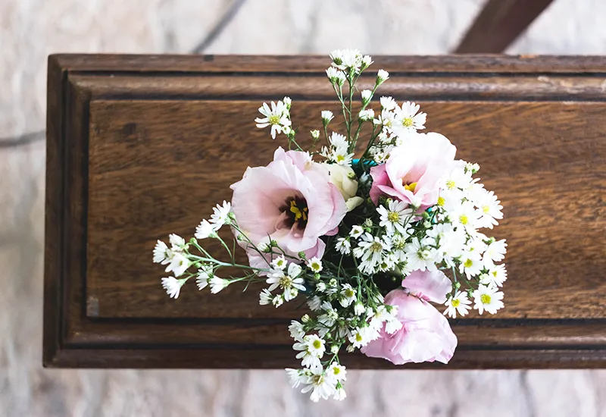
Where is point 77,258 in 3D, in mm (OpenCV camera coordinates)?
(-285, 63, 639)

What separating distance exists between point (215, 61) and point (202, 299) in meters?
0.30

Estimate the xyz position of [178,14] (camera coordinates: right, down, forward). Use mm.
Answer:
(-271, -422, 1096)

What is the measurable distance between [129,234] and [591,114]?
0.60 m

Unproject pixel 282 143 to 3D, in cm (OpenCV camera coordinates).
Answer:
(-3, -8, 62)

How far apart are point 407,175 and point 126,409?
888 millimetres

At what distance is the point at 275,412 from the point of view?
1.02m

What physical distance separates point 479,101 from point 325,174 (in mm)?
337

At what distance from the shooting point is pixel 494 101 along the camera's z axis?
24.8 inches

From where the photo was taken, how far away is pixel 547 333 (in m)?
0.62

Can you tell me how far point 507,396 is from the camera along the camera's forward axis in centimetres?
104

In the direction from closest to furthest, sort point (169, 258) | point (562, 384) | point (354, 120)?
point (169, 258), point (354, 120), point (562, 384)

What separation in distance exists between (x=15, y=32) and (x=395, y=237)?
1.08 metres

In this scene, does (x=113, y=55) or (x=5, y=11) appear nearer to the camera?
(x=113, y=55)

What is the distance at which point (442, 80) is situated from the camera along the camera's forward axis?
2.06 ft

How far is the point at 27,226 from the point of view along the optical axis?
1.05 metres

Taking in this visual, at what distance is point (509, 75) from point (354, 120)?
8.1 inches

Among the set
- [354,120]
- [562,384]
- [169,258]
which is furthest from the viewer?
[562,384]

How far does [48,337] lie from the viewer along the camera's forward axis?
25.3 inches

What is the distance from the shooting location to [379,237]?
1.28ft

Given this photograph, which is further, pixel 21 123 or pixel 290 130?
pixel 21 123

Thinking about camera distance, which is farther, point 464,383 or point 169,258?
point 464,383

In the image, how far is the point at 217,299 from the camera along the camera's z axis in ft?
2.06
